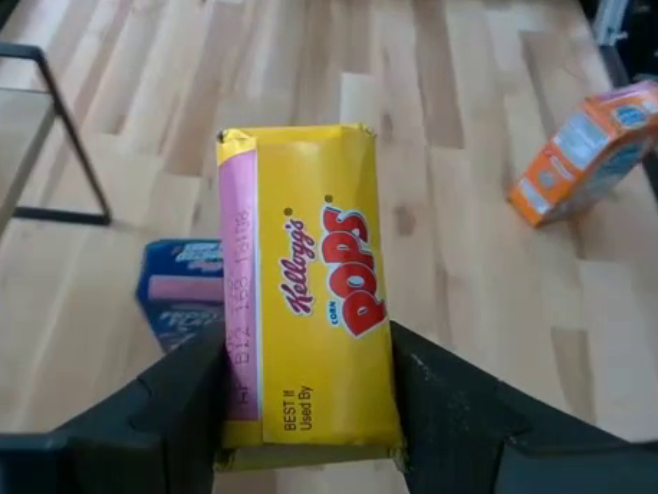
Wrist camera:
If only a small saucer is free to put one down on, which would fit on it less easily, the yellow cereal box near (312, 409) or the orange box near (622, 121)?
The orange box

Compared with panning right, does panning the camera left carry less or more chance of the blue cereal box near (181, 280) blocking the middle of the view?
More

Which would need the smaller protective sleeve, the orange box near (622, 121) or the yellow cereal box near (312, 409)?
The yellow cereal box

